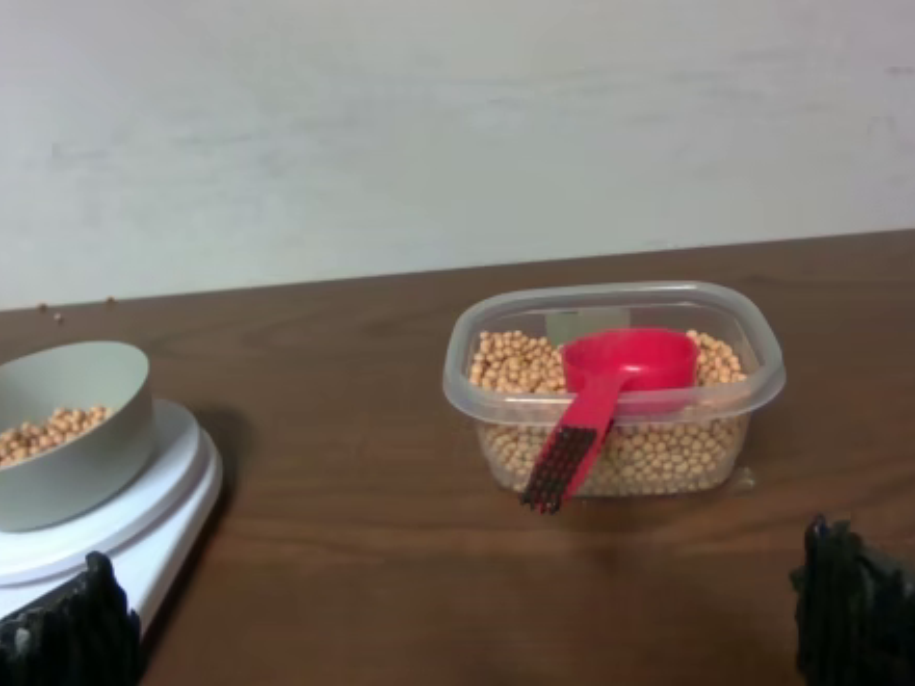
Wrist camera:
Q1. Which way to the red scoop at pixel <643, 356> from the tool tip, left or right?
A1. right

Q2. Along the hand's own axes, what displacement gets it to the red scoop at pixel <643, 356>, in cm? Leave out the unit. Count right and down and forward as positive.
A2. [10, 6, 24]

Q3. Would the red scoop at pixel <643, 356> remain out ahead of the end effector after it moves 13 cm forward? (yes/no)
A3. Yes.

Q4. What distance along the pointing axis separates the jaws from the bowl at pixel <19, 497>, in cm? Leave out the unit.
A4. 18

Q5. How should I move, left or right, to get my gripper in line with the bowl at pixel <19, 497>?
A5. left

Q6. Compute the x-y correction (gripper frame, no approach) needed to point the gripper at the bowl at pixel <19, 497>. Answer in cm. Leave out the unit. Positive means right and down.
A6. [-19, 11]

